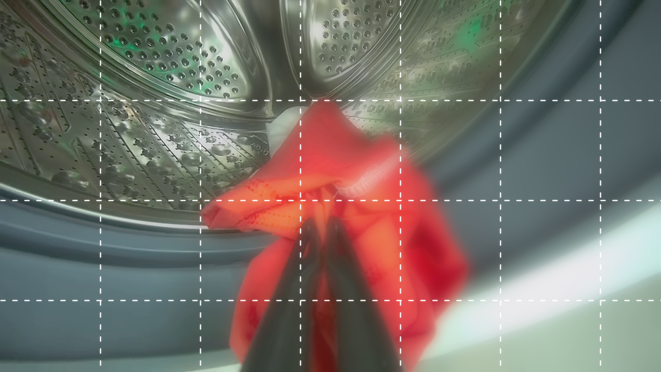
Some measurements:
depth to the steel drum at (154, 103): 35.0 centimeters
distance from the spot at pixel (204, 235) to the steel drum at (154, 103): 28.5 centimeters
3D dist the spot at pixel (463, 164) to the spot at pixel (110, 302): 20.4 centimeters
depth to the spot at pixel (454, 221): 13.8 centimeters
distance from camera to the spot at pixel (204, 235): 17.7 centimeters
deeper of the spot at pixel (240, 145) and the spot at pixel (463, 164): The spot at pixel (240, 145)
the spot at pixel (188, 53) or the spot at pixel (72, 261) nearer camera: The spot at pixel (72, 261)
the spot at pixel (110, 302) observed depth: 12.1 centimeters
